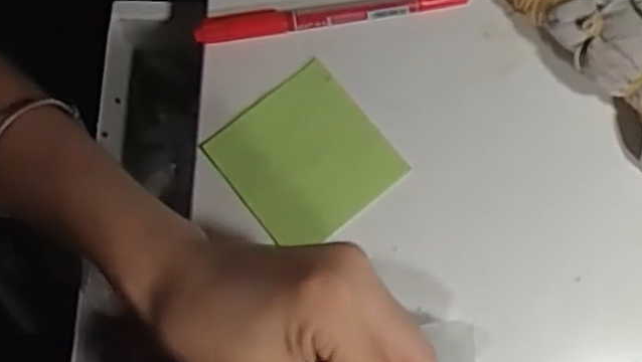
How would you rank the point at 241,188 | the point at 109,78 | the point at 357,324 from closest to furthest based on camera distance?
the point at 357,324 < the point at 241,188 < the point at 109,78

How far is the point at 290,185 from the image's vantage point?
370 mm

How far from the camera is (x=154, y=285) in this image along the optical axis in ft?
0.880

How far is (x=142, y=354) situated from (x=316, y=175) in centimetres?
18.1

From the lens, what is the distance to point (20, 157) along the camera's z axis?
307mm

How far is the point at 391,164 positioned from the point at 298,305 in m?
0.146

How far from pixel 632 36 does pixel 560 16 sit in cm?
3.4

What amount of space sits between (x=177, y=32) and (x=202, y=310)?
26.3cm

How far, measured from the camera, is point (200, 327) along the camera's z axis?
25.6 centimetres

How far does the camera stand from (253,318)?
0.819ft

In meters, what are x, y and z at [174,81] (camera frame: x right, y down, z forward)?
(-0.094, -0.064, 0.482)

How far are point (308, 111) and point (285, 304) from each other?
0.155 metres

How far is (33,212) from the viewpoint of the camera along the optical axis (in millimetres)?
315

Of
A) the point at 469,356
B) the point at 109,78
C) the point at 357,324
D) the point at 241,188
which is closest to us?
the point at 357,324

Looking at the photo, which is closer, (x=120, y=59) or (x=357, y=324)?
(x=357, y=324)

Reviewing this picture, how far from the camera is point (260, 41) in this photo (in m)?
0.389

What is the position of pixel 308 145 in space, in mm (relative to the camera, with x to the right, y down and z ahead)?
(-6, -18, 375)

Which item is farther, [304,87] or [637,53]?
[304,87]

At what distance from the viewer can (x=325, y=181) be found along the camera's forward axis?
371 mm

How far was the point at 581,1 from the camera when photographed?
0.349 metres

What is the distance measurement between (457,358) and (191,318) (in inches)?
5.05

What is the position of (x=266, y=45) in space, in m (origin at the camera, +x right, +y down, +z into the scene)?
(-0.029, -0.071, 0.389)

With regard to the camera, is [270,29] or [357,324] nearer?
[357,324]
